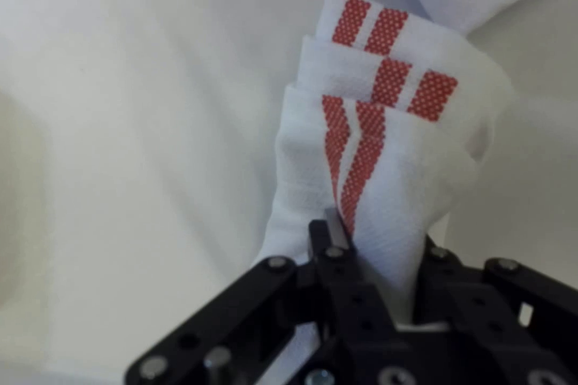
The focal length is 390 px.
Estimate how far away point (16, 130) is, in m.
0.21
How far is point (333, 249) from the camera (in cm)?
13.0
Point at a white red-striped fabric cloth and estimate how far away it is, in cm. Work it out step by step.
Pixel: (398, 95)
Opposite edges: (282, 112), (462, 193)
Size in the image = √((462 − 282)² + (193 − 112)²) = 197 px
Physical size ≈ 7.8 cm
Distance from the camera = focal length × physical size ÷ size in the image = 390 × 7.8 ÷ 197 = 15.4 cm
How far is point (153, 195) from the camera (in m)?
0.21
